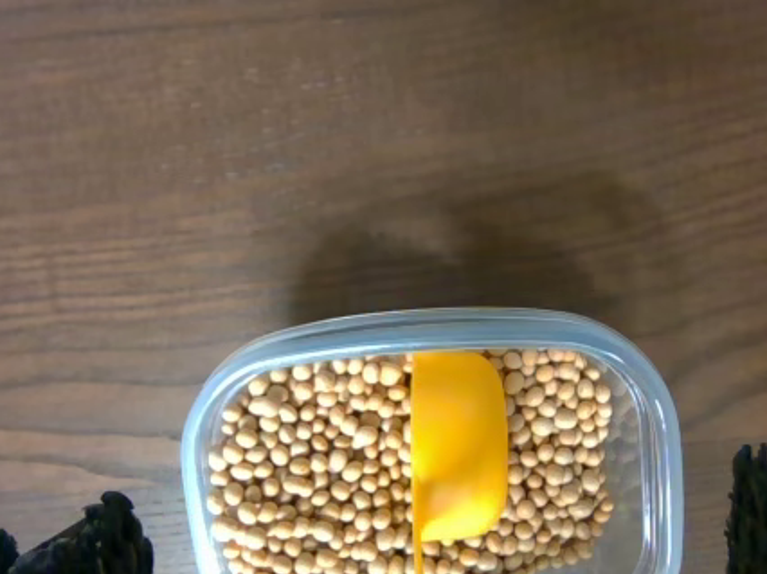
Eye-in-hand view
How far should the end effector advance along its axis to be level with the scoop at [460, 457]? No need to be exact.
roughly 9 centimetres
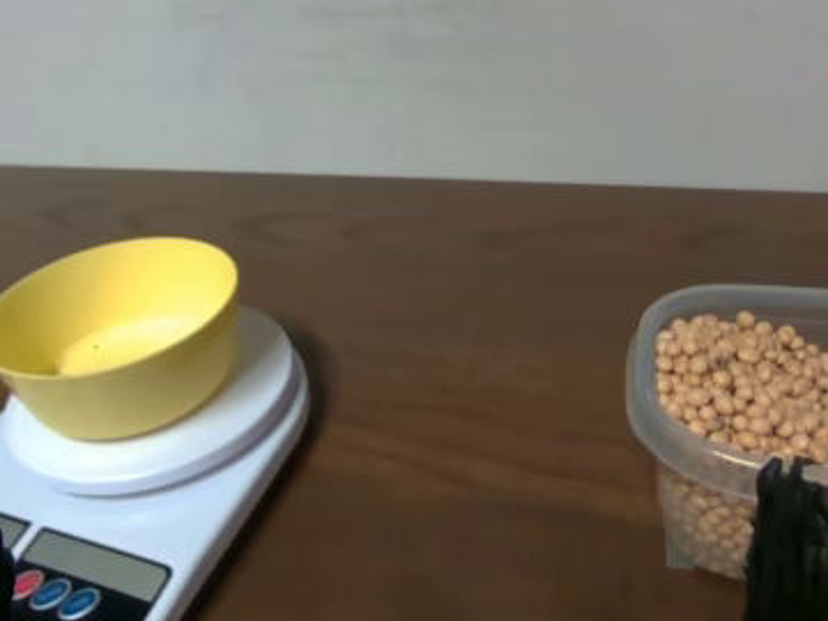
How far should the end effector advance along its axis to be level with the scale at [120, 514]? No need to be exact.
roughly 17 centimetres
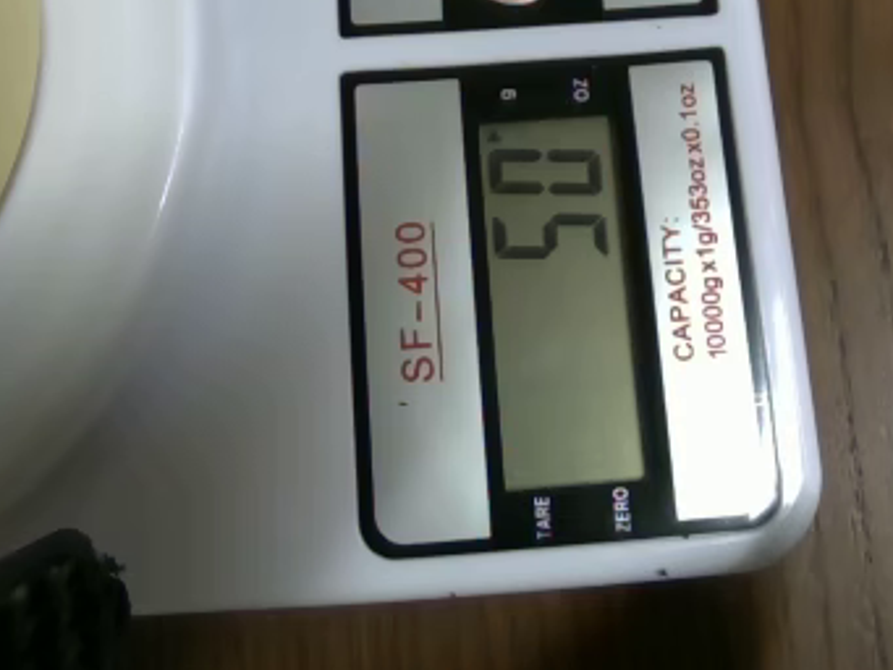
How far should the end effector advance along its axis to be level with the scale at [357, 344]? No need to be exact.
roughly 3 centimetres
